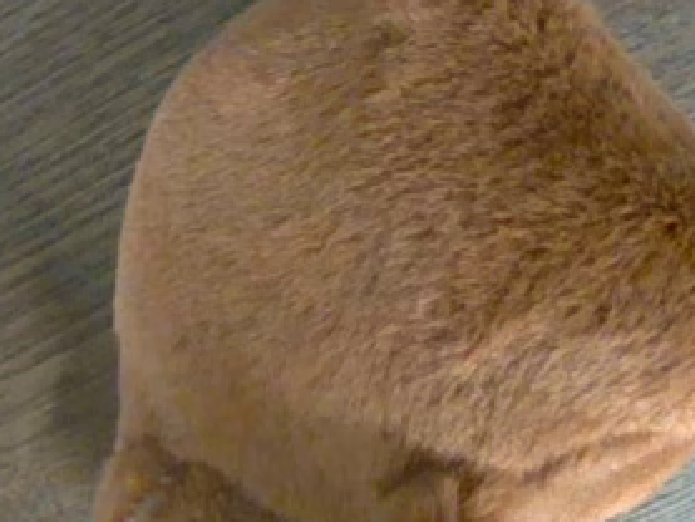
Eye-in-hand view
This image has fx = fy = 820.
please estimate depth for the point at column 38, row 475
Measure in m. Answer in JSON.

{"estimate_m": 0.185}

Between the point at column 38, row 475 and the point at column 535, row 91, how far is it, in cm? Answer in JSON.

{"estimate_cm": 14.4}

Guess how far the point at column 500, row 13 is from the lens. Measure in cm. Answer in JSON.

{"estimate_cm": 9.9}

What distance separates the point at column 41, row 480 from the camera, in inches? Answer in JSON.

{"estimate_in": 7.3}

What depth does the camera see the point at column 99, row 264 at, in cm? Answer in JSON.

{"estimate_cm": 17.6}

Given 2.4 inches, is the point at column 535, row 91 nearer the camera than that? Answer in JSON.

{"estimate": false}

